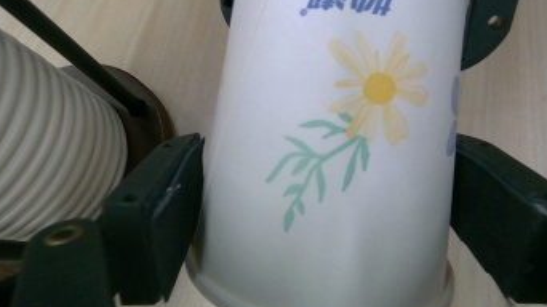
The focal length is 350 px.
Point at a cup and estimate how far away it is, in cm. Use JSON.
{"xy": [319, 248], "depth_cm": 5.8}
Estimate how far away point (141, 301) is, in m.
0.06
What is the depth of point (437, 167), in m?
0.06
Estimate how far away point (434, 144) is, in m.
0.06
